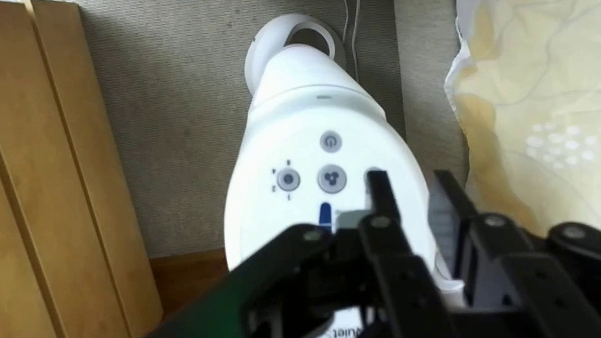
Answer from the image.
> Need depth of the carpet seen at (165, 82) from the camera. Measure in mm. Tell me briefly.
Looks like 1158 millimetres.
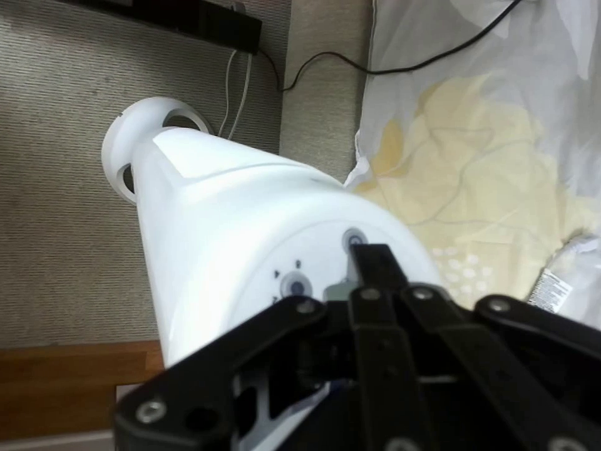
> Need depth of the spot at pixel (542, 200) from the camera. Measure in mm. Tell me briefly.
Looks like 567 millimetres.
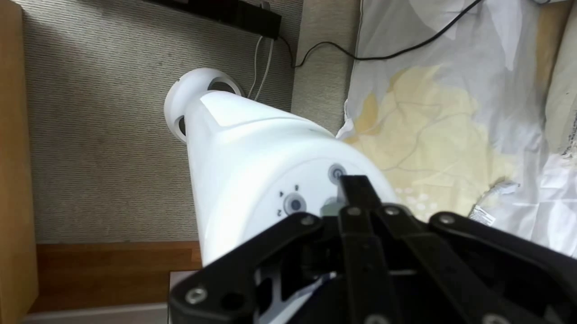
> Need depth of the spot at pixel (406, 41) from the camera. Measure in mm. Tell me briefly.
Looks like 558 millimetres.
